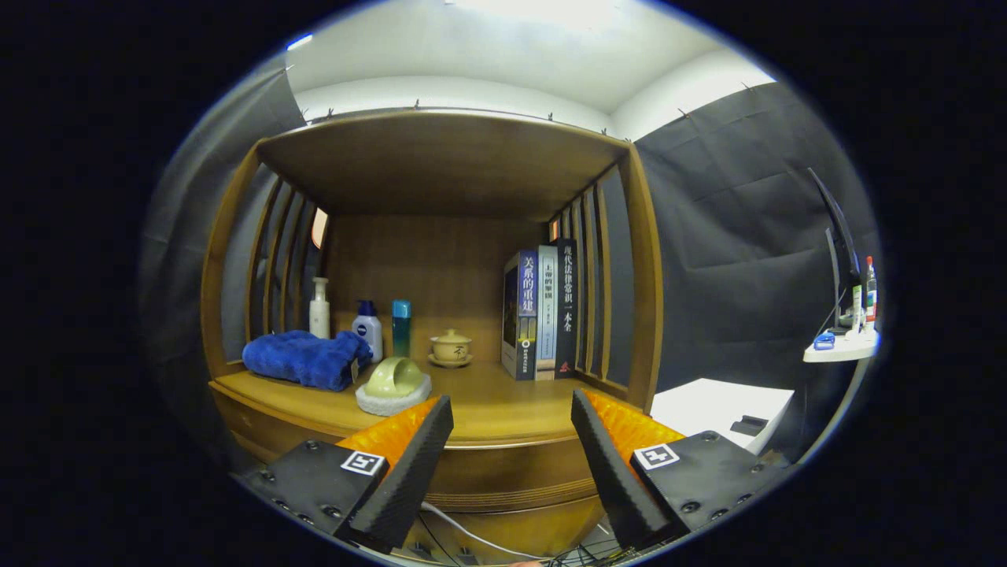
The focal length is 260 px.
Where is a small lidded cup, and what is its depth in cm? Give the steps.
Pixel: (451, 347)
Edges: (429, 348), (469, 348)
Size in pixels = 469 − 429 = 40 px
Real size ≈ 7.9 cm
Distance = focal length × real size / size in pixels = 260 × 7.9 / 40 = 51.4 cm
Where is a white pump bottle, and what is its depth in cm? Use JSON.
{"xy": [319, 309], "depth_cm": 42.8}
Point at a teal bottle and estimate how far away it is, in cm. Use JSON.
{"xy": [401, 327], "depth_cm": 47.3}
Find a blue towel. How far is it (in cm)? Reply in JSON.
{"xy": [302, 358], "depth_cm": 24.1}
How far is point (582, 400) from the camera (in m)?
0.129
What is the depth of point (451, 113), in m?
0.231
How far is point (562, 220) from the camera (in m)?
0.534
